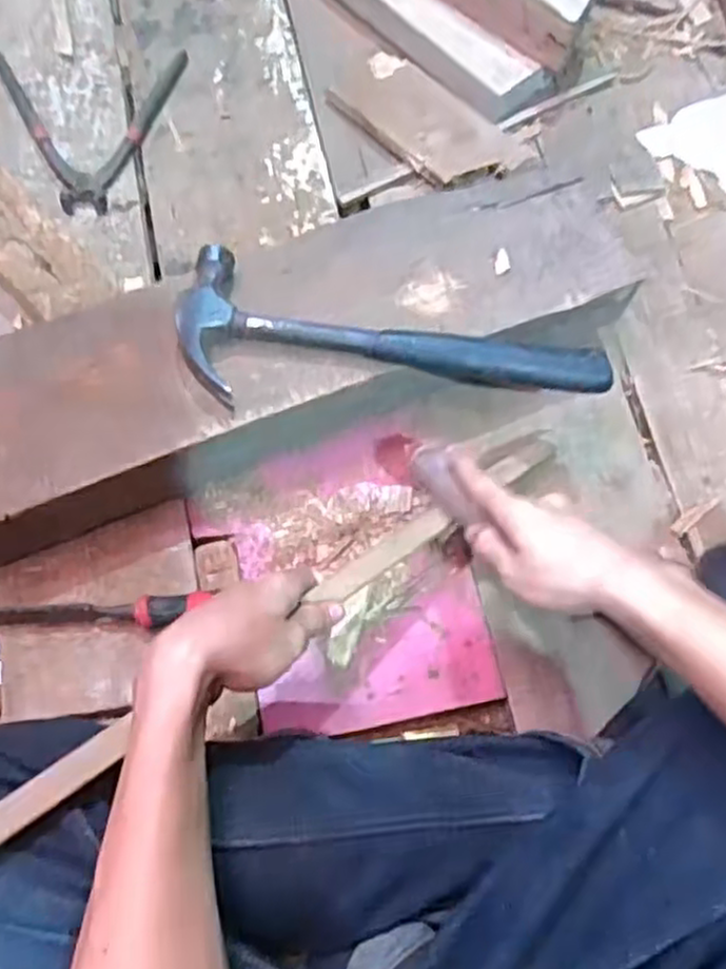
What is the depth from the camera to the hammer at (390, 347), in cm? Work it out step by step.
Edge pixels: (195, 269), (613, 386)
Physical span parallel to the image plane ≈ 32.5 cm
Span in the image = sqrt((613 - 195)^2 + (386 - 269)^2) = 434 px
Focal length ≈ 780 px
Distance = focal length * physical span / span in the image = 780 * 32.5 / 434 = 58.4 cm
